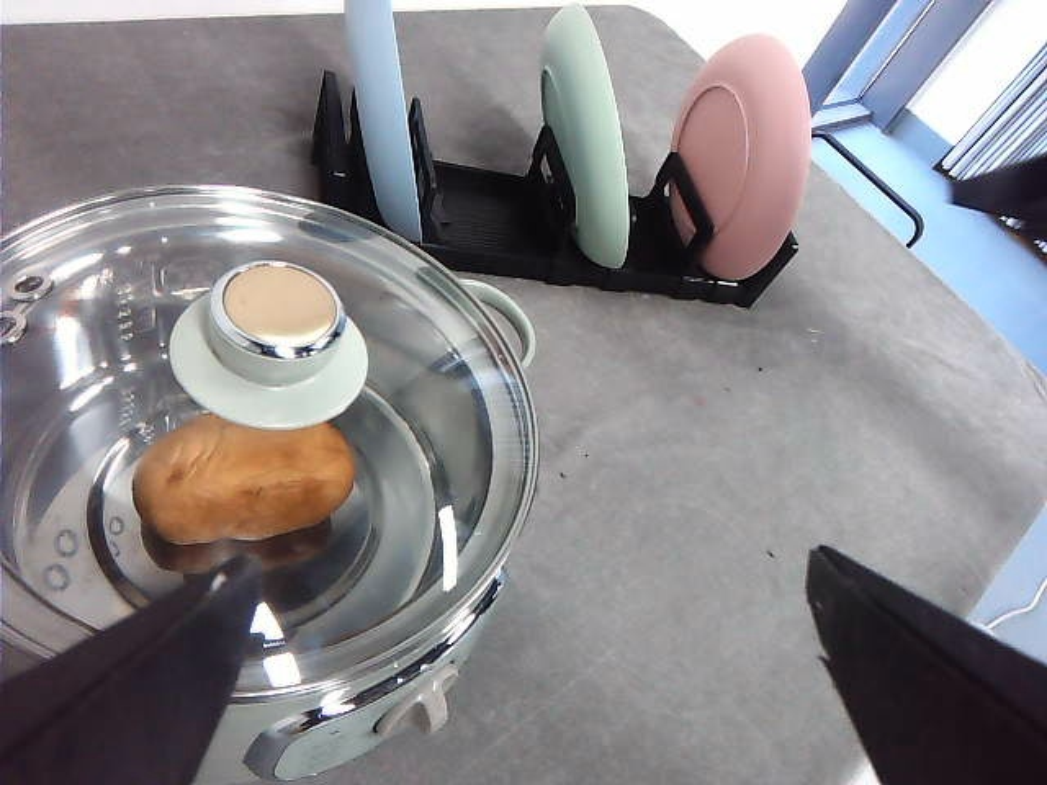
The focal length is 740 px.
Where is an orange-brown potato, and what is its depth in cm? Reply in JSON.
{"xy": [241, 481], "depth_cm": 32.8}
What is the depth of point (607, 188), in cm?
53.1
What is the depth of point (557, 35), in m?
0.500
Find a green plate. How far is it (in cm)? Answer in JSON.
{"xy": [588, 141], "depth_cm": 51.0}
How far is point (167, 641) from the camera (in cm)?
9.6
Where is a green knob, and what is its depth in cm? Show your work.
Position in the image: (269, 319)
Opposite edges: (213, 288), (329, 417)
Apparent size = sqrt((329 - 213)^2 + (417 - 288)^2) = 173 px
Physical size: about 6.1 cm
Distance from the camera = focal length * physical size / apparent size = 740 * 6.1 / 173 = 26.1 cm
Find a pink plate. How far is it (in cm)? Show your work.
Position in the image: (746, 156)
Opposite edges: (741, 38), (741, 278)
Apparent size = 278 - 38 = 240 px
Physical size: about 19.0 cm
Distance from the camera = focal length * physical size / apparent size = 740 * 19.0 / 240 = 58.6 cm
